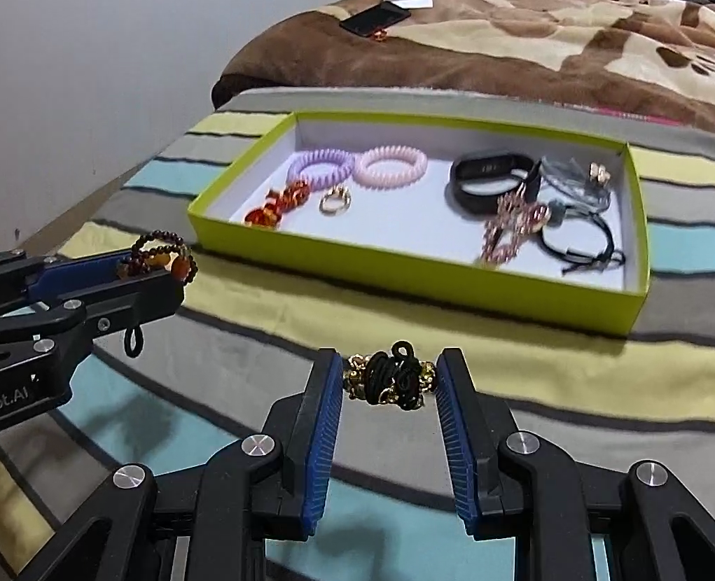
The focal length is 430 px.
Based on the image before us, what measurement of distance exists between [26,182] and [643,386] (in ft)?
5.532

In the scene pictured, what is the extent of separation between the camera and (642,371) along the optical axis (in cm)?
17.3

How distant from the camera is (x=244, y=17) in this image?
4.438 feet

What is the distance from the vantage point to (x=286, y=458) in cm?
7.7

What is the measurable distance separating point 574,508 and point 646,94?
0.661m

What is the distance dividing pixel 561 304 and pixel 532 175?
11.1 centimetres

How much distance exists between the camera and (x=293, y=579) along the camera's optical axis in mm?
145

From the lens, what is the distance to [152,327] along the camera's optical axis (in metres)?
0.252

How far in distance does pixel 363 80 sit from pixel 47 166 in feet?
4.037

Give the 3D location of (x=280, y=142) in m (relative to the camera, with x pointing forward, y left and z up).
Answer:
(0.350, 0.067, 0.126)

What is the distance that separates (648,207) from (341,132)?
0.253 meters

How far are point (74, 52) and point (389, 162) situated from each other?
1.374 meters

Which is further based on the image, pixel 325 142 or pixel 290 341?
pixel 325 142

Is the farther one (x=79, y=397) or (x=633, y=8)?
(x=633, y=8)

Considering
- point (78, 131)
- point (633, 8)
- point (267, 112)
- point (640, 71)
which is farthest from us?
point (78, 131)

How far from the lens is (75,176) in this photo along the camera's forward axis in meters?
1.272

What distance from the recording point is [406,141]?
1.079 feet

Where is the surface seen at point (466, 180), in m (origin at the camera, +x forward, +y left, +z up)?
(0.294, -0.077, 0.078)

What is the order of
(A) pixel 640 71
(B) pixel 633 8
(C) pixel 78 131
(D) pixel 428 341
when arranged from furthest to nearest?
(C) pixel 78 131, (B) pixel 633 8, (A) pixel 640 71, (D) pixel 428 341

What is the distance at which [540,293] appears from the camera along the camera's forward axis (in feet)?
0.631

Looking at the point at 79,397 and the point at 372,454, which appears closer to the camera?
the point at 372,454

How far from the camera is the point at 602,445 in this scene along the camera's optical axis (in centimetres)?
15.7

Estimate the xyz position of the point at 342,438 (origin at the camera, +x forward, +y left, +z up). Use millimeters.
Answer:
(187, 7, -67)
